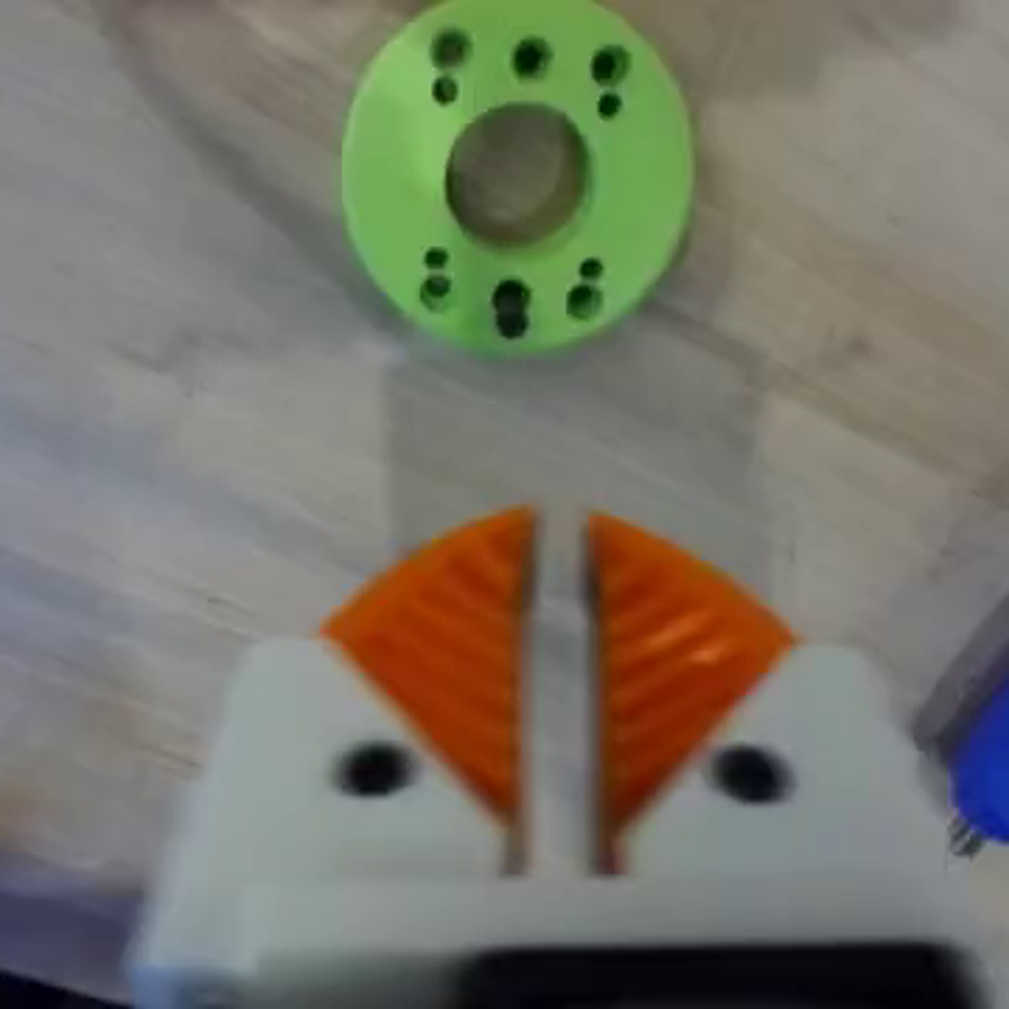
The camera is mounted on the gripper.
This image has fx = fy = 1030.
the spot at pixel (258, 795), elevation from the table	7.8 inches
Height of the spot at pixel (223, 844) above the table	8.1 inches
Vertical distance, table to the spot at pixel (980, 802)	1.2 inches
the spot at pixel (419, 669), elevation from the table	6.9 inches
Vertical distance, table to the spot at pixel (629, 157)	0.8 inches
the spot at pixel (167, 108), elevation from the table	0.0 inches
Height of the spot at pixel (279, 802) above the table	7.8 inches
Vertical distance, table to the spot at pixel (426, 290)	0.6 inches
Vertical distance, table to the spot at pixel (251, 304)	0.0 inches
